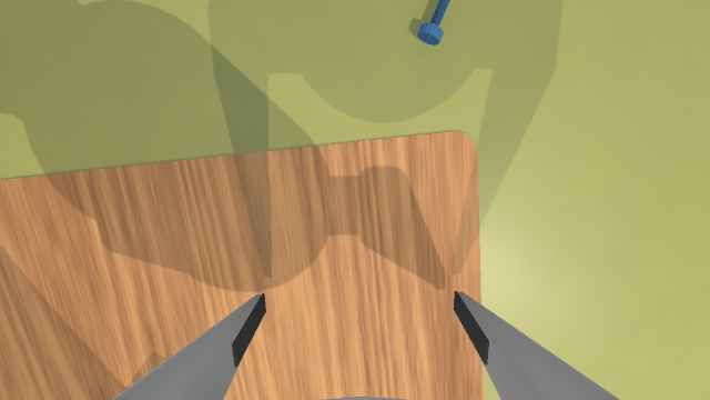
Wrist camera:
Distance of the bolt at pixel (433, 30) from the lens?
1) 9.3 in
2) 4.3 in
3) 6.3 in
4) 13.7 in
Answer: 2)
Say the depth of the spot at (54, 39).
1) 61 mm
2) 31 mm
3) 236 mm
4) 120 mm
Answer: 4)
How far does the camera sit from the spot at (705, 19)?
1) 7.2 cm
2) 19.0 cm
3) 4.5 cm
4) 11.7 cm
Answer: 4)
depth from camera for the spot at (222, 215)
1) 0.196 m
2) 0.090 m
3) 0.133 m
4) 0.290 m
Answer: 3)
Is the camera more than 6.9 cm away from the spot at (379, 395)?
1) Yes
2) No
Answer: 1)
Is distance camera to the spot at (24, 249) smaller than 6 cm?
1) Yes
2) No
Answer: 2)
